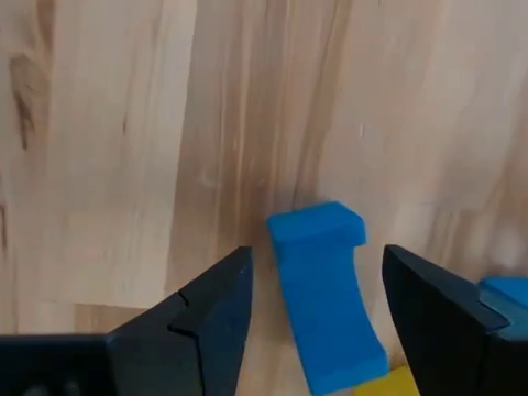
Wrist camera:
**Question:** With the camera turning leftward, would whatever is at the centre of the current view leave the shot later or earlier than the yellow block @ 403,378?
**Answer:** later

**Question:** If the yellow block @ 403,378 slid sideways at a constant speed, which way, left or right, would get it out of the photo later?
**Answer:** left

